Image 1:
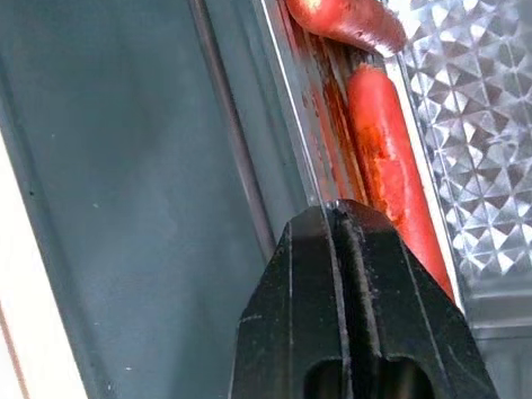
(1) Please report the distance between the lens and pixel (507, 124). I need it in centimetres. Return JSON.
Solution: {"answer_cm": 22.8}
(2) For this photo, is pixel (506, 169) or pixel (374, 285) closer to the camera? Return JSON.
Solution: {"answer": "pixel (374, 285)"}
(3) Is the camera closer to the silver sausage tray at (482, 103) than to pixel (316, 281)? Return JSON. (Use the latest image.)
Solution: {"answer": false}
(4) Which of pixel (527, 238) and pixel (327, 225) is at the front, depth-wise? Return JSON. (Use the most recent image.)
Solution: {"answer": "pixel (327, 225)"}
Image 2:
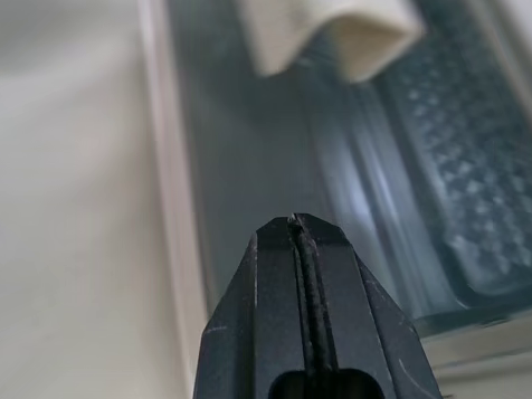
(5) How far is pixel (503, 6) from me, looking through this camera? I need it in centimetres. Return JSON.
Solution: {"answer_cm": 11.1}
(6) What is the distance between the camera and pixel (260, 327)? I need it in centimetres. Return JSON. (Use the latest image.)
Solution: {"answer_cm": 6.2}
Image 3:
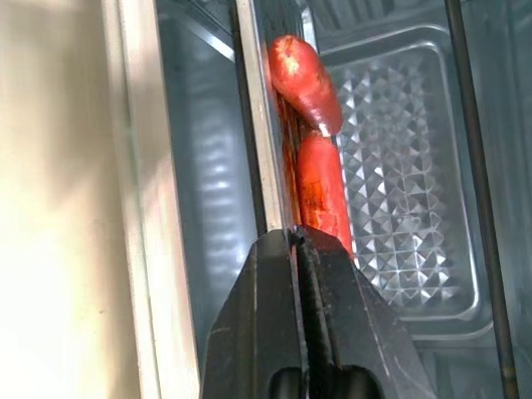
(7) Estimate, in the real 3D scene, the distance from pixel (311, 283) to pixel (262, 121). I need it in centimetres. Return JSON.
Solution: {"answer_cm": 5.4}
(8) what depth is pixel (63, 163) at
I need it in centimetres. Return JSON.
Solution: {"answer_cm": 19.6}
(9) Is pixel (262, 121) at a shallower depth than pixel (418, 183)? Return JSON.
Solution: {"answer": true}
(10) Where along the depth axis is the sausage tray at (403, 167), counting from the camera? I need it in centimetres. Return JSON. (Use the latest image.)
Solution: {"answer_cm": 38.6}
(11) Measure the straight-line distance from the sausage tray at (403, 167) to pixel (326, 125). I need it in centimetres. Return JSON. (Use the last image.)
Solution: {"answer_cm": 26.5}
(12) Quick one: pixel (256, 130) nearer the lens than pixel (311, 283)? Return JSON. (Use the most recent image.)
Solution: {"answer": false}
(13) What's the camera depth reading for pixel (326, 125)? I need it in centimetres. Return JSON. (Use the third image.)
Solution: {"answer_cm": 14.6}
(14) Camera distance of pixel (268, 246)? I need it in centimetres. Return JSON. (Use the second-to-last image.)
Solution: {"answer_cm": 7.8}
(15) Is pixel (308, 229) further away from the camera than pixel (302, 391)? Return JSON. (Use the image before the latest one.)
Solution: {"answer": true}
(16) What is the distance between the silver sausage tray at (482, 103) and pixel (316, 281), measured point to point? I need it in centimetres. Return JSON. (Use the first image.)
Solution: {"answer_cm": 20.8}
